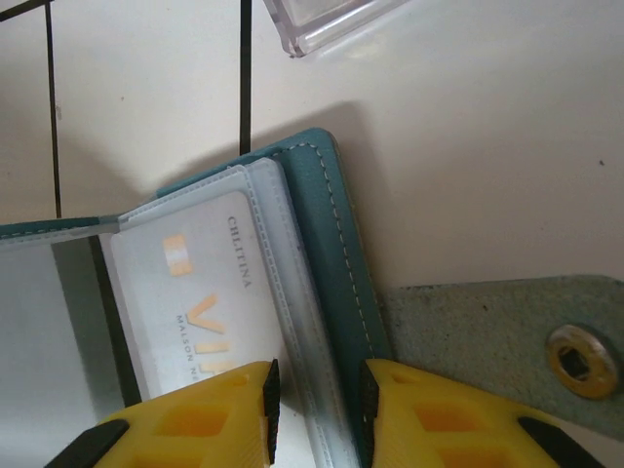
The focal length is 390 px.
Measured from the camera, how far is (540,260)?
76 millimetres

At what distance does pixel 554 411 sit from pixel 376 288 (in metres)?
0.043

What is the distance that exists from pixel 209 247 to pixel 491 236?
2.61 inches

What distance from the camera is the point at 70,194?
15.4 cm

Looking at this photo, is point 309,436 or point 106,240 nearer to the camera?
point 309,436

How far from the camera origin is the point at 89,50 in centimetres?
14.0

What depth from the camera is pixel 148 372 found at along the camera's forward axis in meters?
0.116

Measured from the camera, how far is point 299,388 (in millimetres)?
92

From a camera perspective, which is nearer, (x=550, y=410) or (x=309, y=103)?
(x=550, y=410)

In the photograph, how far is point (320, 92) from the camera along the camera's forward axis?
0.315ft

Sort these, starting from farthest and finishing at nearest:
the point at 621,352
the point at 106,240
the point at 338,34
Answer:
the point at 106,240
the point at 338,34
the point at 621,352

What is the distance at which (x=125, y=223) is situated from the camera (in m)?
0.115

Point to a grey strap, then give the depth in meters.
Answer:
(468, 331), 0.083 meters

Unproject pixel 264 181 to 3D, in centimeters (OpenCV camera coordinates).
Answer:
(-1.1, -1.3, 8.9)

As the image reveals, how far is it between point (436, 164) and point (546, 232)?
26 mm

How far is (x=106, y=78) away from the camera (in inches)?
5.37

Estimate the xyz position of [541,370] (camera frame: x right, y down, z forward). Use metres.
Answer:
(0.046, 0.027, 0.076)

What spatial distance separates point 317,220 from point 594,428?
68mm
